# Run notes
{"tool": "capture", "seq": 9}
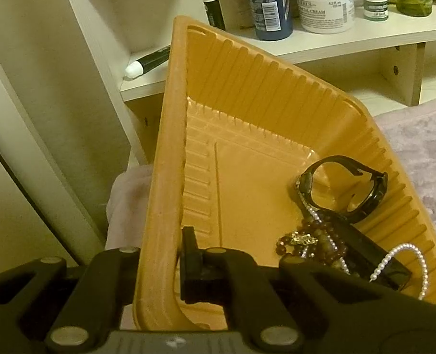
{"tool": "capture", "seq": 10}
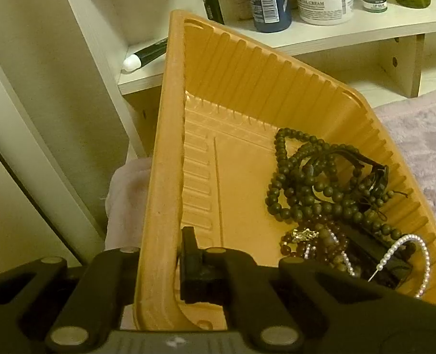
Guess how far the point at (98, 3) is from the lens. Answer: 0.301m
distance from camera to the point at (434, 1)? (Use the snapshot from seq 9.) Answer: 0.352m
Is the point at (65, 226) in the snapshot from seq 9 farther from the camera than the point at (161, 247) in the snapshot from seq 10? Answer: Yes
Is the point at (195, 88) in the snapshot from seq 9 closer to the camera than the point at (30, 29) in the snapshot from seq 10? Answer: Yes
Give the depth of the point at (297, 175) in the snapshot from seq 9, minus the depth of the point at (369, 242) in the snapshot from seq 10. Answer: 0.080m
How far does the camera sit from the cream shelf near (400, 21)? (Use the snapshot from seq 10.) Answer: 0.310m
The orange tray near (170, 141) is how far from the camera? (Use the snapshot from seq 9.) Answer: 0.148m
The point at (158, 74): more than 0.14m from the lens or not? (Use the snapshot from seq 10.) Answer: Yes
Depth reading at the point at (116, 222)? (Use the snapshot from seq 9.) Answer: 0.344m
